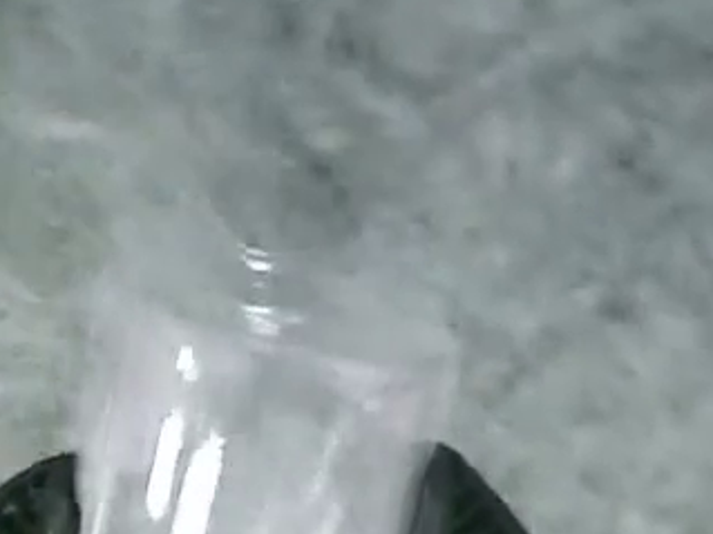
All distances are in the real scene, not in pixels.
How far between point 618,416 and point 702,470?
1.8 centimetres

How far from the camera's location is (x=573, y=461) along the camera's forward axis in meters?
0.163

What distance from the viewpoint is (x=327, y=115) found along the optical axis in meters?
0.140

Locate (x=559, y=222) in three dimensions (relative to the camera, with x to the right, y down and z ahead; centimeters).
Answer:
(2.9, -0.6, 14.8)

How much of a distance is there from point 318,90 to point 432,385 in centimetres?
4.9

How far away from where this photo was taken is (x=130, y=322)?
15.0 cm

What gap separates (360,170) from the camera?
5.65 inches

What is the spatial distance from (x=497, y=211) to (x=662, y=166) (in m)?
0.023

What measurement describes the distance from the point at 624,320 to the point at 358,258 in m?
0.041

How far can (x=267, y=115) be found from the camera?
140 mm

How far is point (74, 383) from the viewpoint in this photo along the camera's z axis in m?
0.153

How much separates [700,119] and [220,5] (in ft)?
0.219

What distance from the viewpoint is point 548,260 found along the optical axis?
0.150m

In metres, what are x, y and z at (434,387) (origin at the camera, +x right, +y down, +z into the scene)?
(0.012, 0.019, 0.157)

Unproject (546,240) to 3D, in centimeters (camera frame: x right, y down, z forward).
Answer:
(2.7, -0.4, 14.9)

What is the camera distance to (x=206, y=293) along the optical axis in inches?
5.85

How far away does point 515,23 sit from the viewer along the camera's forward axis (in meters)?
0.137
